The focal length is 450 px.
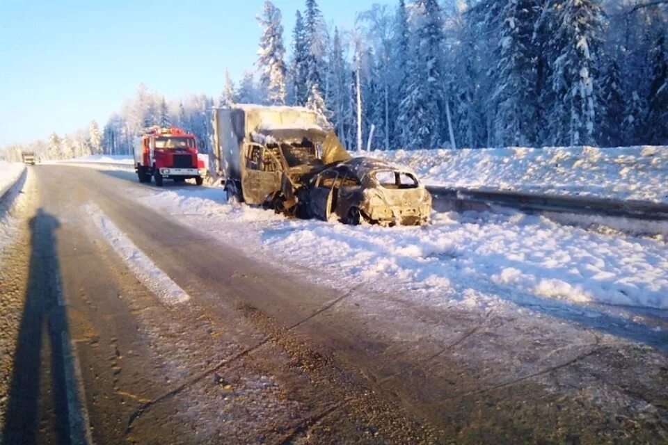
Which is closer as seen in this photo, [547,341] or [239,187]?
[547,341]

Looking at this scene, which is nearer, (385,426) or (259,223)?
(385,426)

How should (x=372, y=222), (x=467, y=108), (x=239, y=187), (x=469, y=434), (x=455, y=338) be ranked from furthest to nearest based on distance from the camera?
(x=467, y=108)
(x=239, y=187)
(x=372, y=222)
(x=455, y=338)
(x=469, y=434)

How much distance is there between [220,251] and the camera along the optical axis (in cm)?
817

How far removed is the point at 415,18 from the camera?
4438 centimetres

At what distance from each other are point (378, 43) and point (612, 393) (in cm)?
5630

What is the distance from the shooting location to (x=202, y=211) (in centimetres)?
1355

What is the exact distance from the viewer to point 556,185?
13.1 m

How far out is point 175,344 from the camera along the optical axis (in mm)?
4180

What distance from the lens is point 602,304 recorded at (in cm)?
508

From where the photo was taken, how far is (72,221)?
38.8ft

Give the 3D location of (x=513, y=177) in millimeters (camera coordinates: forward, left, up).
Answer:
(15438, -6230, 1555)

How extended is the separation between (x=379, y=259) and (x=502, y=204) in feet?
17.8

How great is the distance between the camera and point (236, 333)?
4.44 m

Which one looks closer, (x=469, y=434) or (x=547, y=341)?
(x=469, y=434)

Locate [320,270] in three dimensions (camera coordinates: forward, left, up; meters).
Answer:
(6.70, 0.20, -0.72)

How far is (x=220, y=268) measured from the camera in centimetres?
695

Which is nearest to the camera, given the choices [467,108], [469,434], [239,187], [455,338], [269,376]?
[469,434]

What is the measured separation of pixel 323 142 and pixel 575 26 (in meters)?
18.4

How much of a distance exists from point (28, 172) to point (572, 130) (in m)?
46.7

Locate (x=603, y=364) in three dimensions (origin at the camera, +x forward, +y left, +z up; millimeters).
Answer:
(3664, -2217, -1170)

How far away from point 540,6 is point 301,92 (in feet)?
76.9

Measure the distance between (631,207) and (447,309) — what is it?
567 cm
